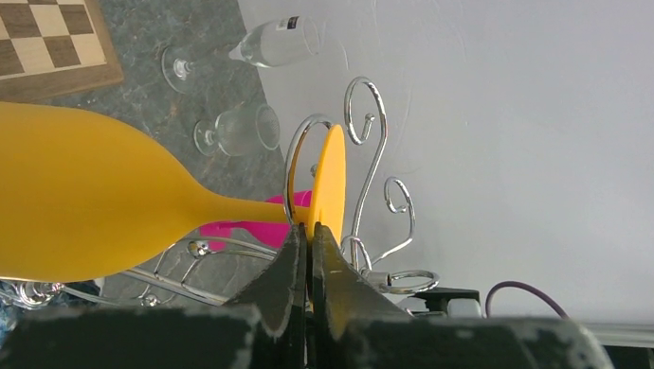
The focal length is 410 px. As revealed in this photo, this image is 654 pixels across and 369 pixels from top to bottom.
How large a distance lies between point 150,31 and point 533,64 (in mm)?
610

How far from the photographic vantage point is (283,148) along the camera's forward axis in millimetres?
874

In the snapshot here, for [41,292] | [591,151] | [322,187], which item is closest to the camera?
[322,187]

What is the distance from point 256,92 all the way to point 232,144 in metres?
0.23

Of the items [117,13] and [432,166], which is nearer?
[117,13]

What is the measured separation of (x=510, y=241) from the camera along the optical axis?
859 millimetres

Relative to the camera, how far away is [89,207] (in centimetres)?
15.2

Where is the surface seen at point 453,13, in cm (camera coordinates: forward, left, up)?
(70.0, -21.6, 29.3)

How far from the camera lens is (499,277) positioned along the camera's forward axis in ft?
2.96

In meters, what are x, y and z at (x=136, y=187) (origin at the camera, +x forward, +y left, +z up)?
(0.157, 0.074, -0.001)

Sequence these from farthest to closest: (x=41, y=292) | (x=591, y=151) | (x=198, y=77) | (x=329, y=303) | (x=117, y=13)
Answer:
(x=591, y=151)
(x=198, y=77)
(x=117, y=13)
(x=41, y=292)
(x=329, y=303)

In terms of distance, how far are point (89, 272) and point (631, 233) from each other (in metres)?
0.91

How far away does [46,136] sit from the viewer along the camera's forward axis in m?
0.16

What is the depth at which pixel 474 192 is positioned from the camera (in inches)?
32.76

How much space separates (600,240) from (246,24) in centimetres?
81.1

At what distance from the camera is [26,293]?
349mm

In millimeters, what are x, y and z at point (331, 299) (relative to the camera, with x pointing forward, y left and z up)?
(80, -1, -22)

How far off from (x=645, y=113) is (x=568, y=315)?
453 mm

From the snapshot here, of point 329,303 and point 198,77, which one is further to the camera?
point 198,77

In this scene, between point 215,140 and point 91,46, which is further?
point 215,140

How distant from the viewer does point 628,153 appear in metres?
0.72

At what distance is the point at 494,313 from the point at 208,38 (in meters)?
0.83

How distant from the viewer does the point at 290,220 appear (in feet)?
0.52
